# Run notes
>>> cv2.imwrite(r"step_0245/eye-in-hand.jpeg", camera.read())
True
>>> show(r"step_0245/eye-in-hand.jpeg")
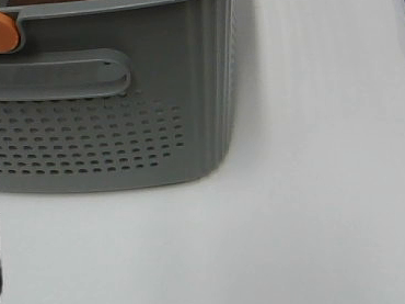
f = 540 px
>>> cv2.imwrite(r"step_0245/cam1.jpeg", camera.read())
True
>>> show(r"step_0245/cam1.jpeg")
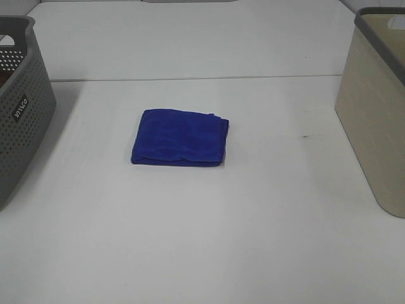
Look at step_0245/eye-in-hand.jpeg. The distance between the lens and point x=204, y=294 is 35.4 centimeters.
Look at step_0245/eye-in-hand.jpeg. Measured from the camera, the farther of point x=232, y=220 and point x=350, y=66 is point x=350, y=66.
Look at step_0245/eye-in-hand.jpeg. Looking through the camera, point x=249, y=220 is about 37.9 centimeters away.
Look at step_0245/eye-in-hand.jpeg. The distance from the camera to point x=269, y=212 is 38.1 centimeters.
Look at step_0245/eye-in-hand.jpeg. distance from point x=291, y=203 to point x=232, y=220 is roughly 4.4 centimeters
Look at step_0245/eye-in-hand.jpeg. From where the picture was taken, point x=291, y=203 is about 38.4 centimeters away.
